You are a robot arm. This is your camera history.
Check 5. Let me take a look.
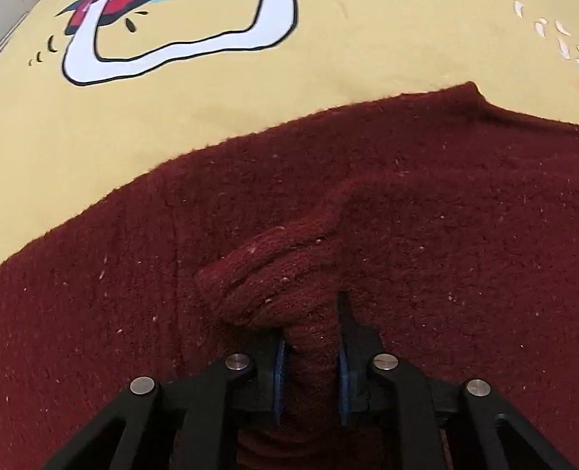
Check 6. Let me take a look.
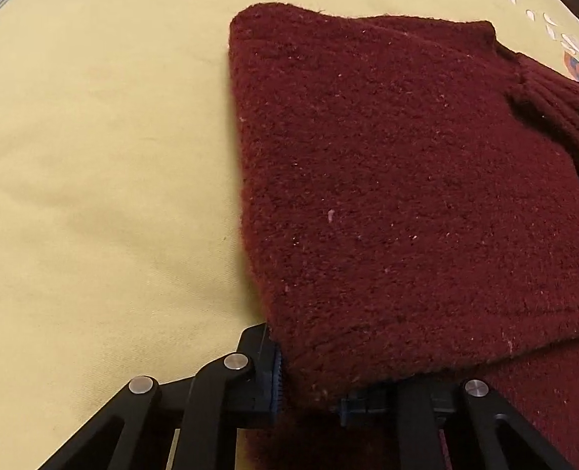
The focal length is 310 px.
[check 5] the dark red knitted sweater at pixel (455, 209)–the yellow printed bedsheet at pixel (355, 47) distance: 14.3 centimeters.
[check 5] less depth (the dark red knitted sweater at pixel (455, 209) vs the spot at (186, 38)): The dark red knitted sweater at pixel (455, 209).
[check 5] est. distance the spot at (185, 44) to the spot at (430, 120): 19.4 centimeters.
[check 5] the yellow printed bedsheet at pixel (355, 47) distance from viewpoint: 19.3 centimeters.
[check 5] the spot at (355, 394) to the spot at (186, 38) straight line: 26.5 centimeters.
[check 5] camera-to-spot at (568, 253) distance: 12.1 centimeters.
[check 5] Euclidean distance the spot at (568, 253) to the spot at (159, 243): 21.2 centimeters.
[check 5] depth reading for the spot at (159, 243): 13.1 centimeters.
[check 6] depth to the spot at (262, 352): 7.8 centimeters.
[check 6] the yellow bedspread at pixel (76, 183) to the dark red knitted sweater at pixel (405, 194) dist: 15.2 centimeters.
